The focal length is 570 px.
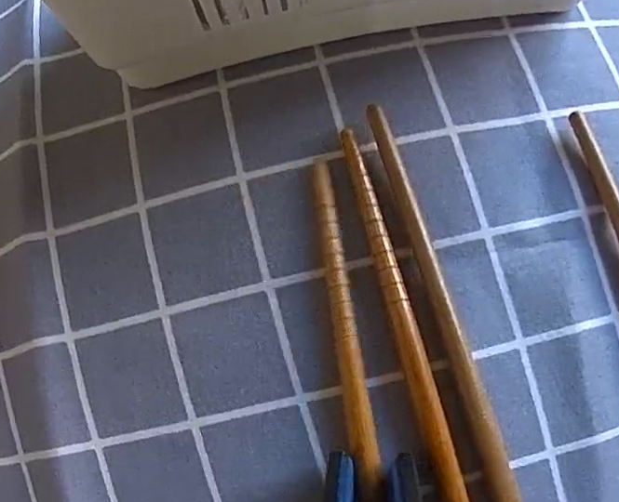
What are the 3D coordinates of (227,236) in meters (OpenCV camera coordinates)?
(-0.020, -0.004, 0.137)

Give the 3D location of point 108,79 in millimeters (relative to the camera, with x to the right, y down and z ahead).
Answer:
(-57, -49, 150)

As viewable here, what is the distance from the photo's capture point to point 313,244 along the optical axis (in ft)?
0.44

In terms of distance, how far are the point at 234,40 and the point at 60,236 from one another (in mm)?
66

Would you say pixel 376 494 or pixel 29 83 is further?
pixel 29 83

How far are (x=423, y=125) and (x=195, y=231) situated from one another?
6.2 centimetres

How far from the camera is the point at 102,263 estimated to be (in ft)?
0.46

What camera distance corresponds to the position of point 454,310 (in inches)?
5.02

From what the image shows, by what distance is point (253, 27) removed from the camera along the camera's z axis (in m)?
0.13

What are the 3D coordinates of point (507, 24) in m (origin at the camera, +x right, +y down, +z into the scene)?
(0.053, -0.065, 0.144)

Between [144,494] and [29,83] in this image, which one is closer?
[144,494]

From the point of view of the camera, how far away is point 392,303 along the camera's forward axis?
12.8 cm

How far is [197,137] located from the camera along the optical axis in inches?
5.65

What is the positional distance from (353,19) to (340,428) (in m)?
0.10

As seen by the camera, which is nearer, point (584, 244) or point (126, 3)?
point (126, 3)

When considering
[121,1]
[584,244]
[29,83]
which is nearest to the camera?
[121,1]

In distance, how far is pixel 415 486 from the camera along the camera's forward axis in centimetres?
10.0

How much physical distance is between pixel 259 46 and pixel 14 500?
0.13m

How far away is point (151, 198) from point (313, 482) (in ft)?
0.26

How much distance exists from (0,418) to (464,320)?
122mm

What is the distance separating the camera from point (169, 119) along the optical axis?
14.5 cm

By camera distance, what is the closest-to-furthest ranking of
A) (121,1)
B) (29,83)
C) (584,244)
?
(121,1) < (584,244) < (29,83)

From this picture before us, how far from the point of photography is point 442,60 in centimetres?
14.3
